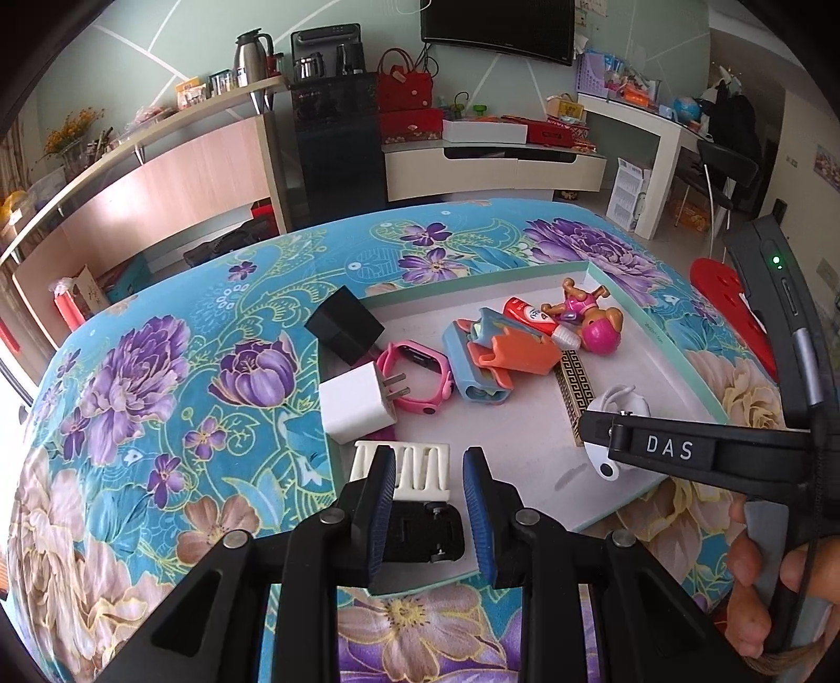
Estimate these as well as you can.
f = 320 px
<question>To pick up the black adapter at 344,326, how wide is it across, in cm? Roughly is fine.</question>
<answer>Approximately 5cm.</answer>
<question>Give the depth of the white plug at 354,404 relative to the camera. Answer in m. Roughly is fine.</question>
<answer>Approximately 0.19m.</answer>
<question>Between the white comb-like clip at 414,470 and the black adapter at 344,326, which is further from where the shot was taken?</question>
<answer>The black adapter.</answer>
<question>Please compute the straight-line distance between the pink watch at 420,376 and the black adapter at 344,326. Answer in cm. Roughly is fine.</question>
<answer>Approximately 7cm.</answer>
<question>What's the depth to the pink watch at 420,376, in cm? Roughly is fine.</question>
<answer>Approximately 25cm.</answer>
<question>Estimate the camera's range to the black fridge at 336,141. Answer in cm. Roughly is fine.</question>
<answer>Approximately 96cm.</answer>
